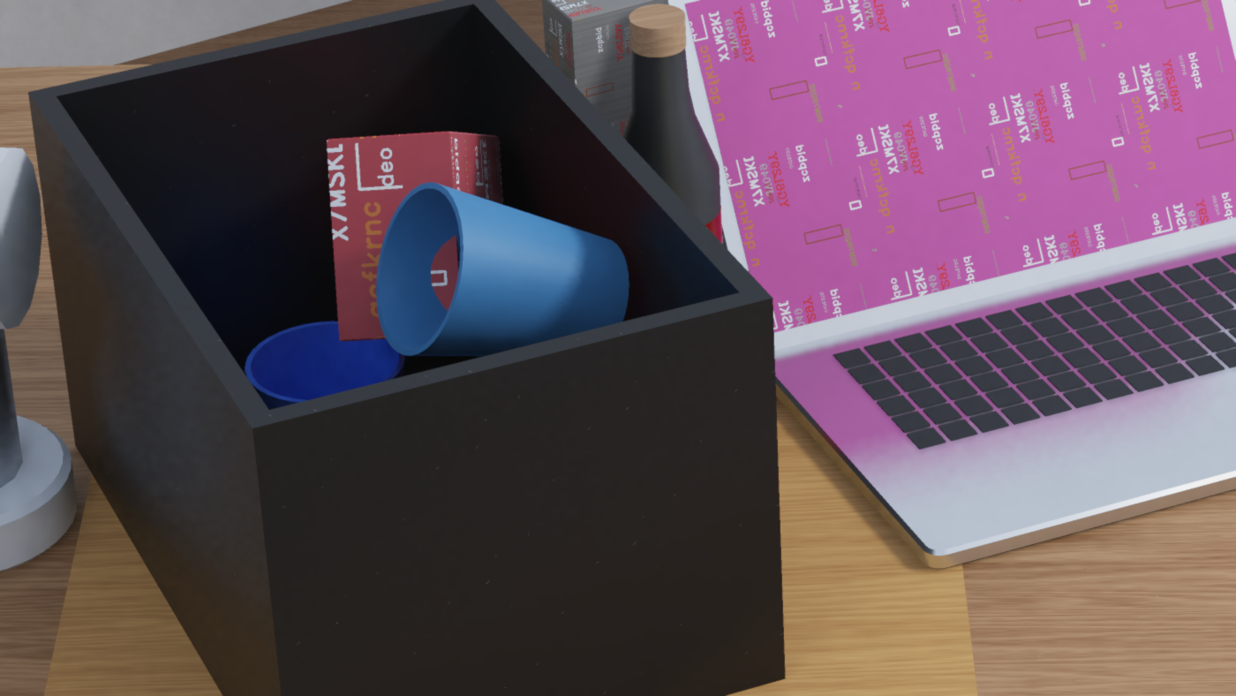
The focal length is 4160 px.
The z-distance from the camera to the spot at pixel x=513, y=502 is 2.0 m.
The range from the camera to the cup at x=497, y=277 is 2.0 m.
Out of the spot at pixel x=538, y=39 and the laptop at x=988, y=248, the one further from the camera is the spot at pixel x=538, y=39.
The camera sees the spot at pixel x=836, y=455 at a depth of 2.3 m.
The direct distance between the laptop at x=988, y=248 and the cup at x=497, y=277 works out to 0.4 m.
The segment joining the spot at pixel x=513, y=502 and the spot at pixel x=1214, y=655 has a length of 0.4 m.
